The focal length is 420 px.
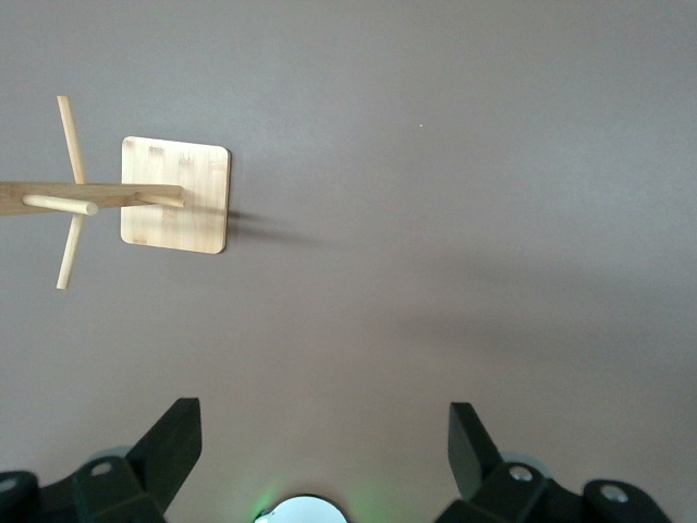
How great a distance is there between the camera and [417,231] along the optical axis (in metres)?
0.638

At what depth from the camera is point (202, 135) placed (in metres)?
0.624

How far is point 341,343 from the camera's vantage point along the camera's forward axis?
675 millimetres

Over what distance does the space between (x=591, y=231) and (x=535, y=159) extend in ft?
0.458

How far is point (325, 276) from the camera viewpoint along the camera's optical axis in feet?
2.152

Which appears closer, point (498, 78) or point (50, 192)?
point (50, 192)

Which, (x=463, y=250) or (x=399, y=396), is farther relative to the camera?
(x=399, y=396)

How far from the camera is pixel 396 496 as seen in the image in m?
0.722

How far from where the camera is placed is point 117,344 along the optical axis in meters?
0.690

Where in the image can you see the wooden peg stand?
(175, 195)

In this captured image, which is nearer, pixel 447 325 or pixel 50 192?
pixel 50 192

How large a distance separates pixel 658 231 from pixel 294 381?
23.83 inches

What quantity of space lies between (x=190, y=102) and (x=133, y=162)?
123mm

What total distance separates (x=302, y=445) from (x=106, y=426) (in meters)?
0.339

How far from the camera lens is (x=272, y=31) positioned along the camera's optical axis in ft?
1.947

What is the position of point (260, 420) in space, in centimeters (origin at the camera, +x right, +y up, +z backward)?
(-15.3, -25.8, -70.5)

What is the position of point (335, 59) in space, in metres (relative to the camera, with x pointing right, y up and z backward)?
(-0.023, 0.294, -0.597)

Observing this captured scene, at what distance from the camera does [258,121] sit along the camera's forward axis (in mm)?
617
